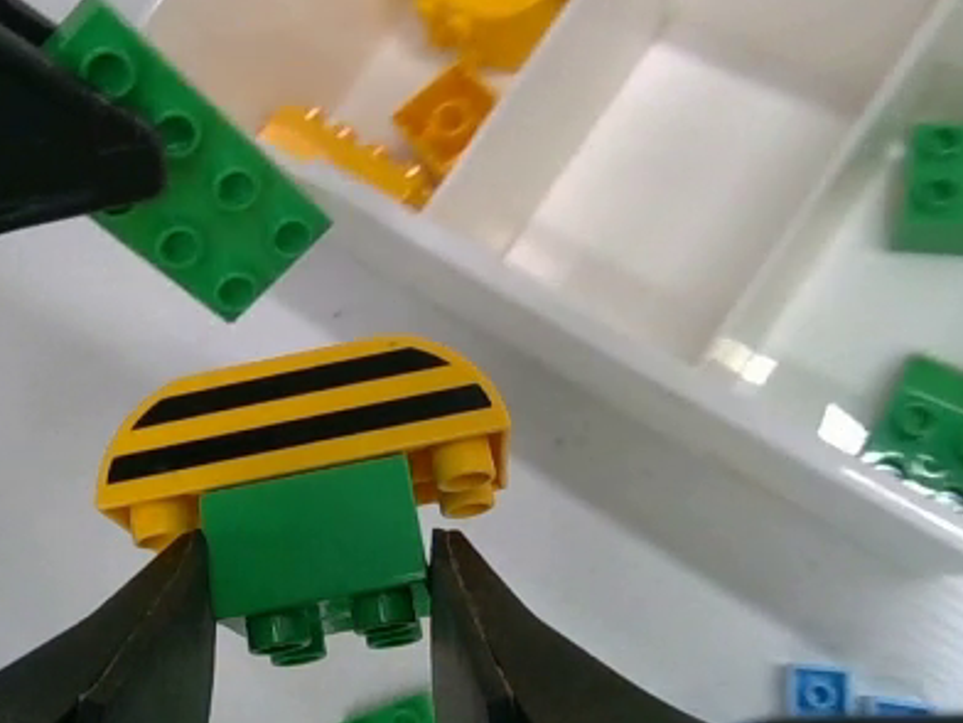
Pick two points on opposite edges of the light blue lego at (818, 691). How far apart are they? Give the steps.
Physical span ≈ 1.6 cm
Endpoints: (787, 691), (851, 691)
Span in the image = 851 − 787 = 64 px
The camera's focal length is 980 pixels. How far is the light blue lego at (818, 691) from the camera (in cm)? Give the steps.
Depth = focal length × physical span ÷ span in the image = 980 × 1.6 ÷ 64 = 24.5 cm
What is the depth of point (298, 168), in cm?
25.5
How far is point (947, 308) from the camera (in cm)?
27.4
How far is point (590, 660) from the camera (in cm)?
9.4
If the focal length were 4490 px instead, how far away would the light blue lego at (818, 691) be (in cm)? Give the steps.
Depth = focal length × physical span ÷ span in the image = 4490 × 1.6 ÷ 64 = 112.2 cm
